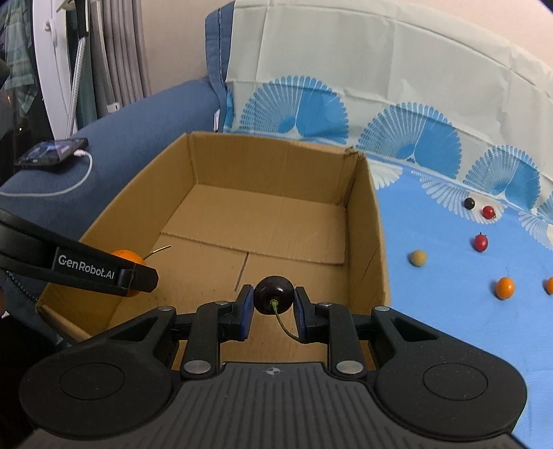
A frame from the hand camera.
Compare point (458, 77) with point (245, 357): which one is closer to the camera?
Point (245, 357)
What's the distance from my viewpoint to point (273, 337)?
25.7 centimetres
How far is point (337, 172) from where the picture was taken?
37.7 centimetres
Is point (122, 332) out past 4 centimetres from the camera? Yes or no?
Yes
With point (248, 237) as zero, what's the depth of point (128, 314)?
-10.0 centimetres
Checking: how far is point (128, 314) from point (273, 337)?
17.3 centimetres
